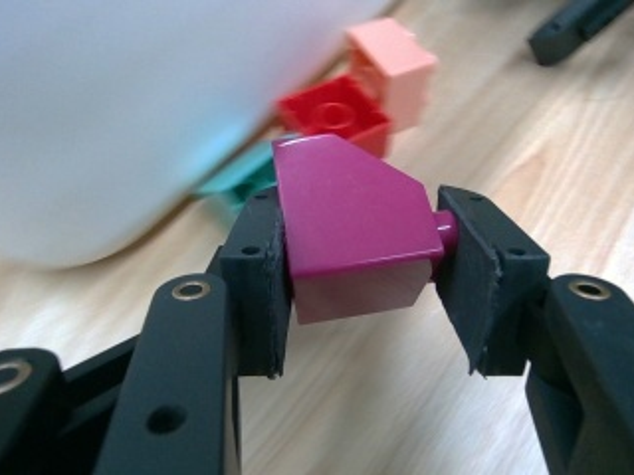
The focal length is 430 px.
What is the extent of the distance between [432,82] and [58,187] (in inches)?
6.19

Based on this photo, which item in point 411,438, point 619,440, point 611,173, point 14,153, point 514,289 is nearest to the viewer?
point 619,440

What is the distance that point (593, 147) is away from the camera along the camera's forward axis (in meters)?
0.173

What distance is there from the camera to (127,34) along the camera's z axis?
0.333ft

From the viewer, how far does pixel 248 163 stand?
0.139m

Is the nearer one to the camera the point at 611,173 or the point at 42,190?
the point at 42,190

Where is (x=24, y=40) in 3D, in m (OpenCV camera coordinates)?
(-0.056, -0.038, 0.086)

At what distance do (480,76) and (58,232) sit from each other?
18.2 centimetres

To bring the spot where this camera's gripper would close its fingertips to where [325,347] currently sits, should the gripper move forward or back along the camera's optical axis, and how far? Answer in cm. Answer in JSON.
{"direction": "forward", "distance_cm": 2.8}

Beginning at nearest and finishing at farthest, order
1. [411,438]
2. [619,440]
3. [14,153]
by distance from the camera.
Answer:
[619,440]
[14,153]
[411,438]

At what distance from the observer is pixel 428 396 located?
12.6 centimetres

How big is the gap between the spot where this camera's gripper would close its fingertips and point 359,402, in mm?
57

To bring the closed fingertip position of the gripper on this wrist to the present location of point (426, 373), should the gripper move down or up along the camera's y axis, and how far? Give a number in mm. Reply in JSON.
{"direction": "down", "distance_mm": 46}

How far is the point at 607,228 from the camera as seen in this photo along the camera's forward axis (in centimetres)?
15.3

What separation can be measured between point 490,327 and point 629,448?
1.38 inches

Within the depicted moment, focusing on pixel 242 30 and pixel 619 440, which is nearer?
pixel 619 440

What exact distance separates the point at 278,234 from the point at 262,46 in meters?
0.084

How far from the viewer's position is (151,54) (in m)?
0.110

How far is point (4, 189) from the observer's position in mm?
105

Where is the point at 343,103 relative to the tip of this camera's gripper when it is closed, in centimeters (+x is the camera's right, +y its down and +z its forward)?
(0.0, -4.6, 5.6)

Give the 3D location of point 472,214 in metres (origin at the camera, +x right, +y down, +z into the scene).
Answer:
(0.034, -0.005, 0.092)

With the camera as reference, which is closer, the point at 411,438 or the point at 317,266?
the point at 317,266

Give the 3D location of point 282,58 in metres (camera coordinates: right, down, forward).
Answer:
(-0.012, -0.065, 0.157)

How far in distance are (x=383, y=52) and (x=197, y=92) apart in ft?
0.233

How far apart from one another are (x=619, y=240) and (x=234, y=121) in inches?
5.72

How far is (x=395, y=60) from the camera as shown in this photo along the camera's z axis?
15.5 centimetres

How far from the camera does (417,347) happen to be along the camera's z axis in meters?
0.134
